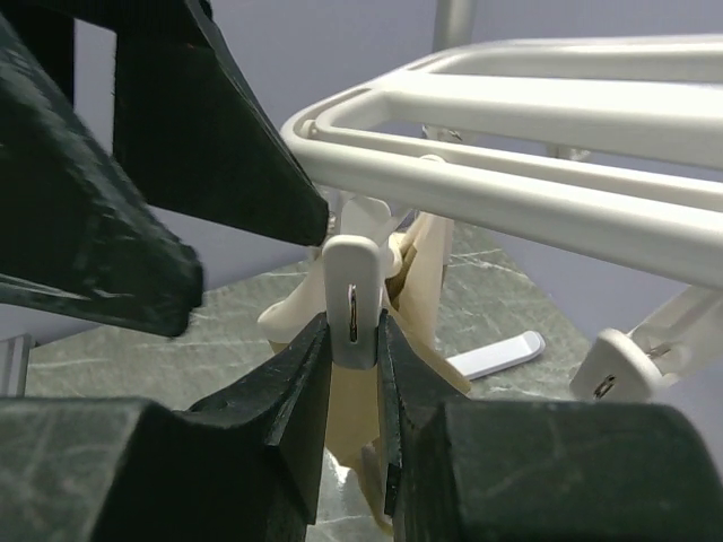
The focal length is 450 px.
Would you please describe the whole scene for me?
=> Dark gripper fingers are closed around a small, pale, rounded piece in the middle of the view. Thick rounded rails run across the upper right, and beige crumpled material hangs behind the gripper. Further back there is a grey-green mottled surface and plain greyish walls.
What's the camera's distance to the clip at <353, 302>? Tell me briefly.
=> 127 millimeters from the camera.
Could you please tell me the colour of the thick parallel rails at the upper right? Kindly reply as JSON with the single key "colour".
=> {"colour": "white"}
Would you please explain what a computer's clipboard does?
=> A clipboard temporarily stores copied or cut data so that it can be pasted elsewhere.
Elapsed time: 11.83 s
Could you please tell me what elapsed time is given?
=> The elapsed time given is 11.83 s.
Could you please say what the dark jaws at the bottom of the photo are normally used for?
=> They are normally used for gripping and holding objects.
